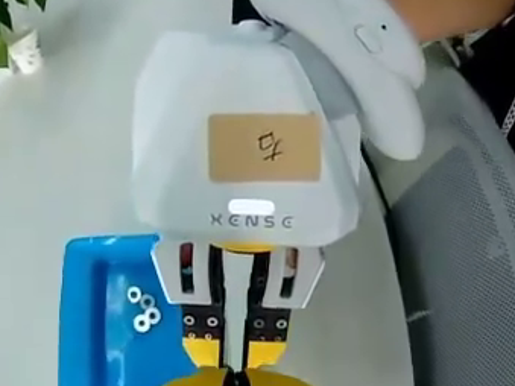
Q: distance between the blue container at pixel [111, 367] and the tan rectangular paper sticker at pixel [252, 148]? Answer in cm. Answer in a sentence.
The blue container at pixel [111, 367] and the tan rectangular paper sticker at pixel [252, 148] sit about 27.8 centimetres from each other.
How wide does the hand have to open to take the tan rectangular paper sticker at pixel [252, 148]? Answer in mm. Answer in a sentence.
The physical width of the tan rectangular paper sticker at pixel [252, 148] comes out to 15 millimetres.
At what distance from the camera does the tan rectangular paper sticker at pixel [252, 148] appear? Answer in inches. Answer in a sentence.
The distance between the lens and the tan rectangular paper sticker at pixel [252, 148] is 2.6 inches.
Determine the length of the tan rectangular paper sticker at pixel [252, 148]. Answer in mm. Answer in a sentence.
At full length, the tan rectangular paper sticker at pixel [252, 148] measures close to 24 millimetres.
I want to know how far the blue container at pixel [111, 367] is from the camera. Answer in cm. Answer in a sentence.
The estimated depth of the blue container at pixel [111, 367] from the camera is 26.8 centimetres.
